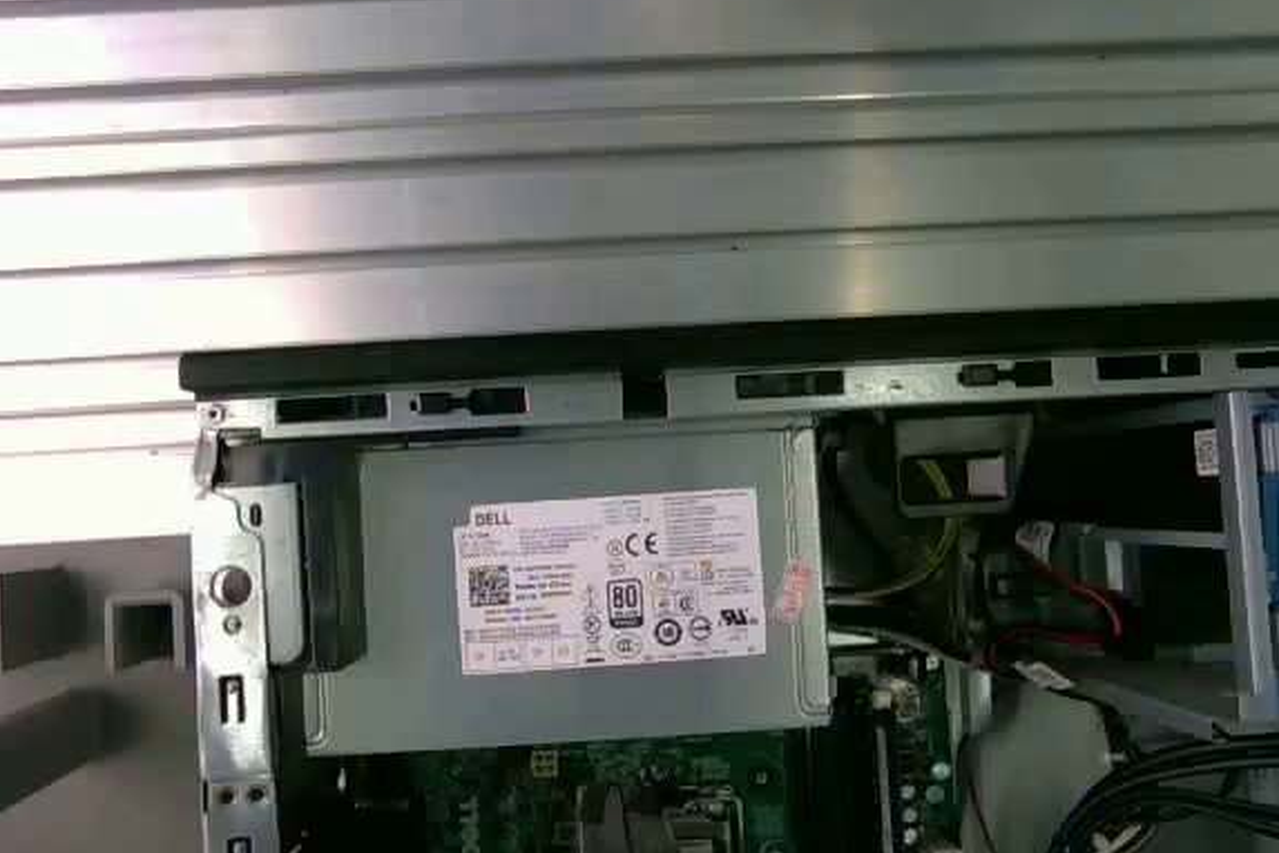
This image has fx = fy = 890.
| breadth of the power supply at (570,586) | 11 cm. |
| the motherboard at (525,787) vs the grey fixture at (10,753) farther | The motherboard. |
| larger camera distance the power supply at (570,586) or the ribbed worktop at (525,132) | The ribbed worktop. |
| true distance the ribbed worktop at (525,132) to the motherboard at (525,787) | 28 cm. |
